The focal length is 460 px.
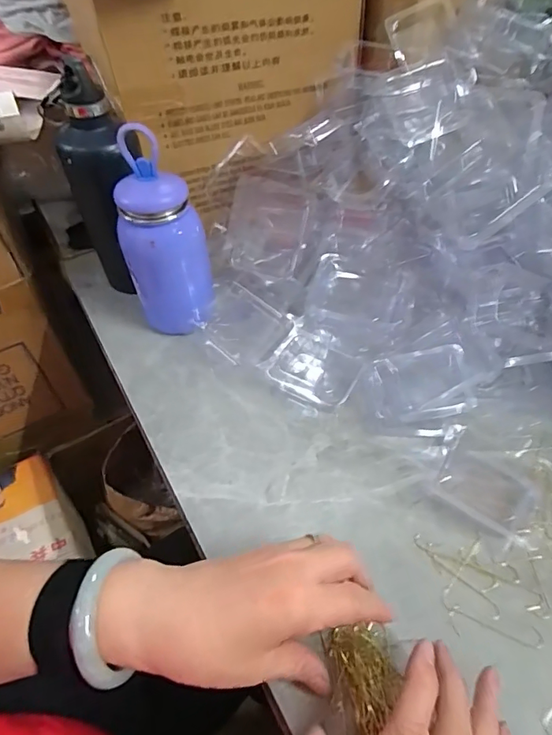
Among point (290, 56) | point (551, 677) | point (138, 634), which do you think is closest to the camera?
point (138, 634)

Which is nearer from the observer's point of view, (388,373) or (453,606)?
(453,606)

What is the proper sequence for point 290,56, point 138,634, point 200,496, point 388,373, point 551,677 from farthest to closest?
point 290,56, point 388,373, point 200,496, point 551,677, point 138,634

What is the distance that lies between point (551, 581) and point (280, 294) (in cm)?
33.7

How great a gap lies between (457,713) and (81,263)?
565mm

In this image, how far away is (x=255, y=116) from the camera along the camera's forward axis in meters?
0.52

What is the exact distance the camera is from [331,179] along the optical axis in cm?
49.1

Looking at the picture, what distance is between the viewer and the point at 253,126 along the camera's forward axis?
1.728ft

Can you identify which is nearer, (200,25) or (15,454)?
(200,25)

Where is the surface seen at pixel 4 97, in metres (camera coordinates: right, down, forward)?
(-0.225, -0.233, 0.415)

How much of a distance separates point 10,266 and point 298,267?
1.116 feet

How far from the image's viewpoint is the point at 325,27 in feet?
1.57

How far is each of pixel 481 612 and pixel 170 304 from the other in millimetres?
369

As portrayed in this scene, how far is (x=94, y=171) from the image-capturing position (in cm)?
43.1

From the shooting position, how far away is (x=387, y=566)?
332mm

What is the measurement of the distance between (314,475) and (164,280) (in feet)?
0.74

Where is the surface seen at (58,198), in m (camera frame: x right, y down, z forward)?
(-0.295, -0.239, 0.674)

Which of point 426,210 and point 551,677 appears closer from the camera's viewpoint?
point 551,677

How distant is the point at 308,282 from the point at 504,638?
335 millimetres

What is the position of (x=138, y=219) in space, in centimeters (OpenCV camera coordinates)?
(-10.8, -12.4, 39.1)

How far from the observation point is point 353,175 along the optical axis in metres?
0.48

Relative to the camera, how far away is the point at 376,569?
0.33m

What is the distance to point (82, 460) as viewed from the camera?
0.81 metres
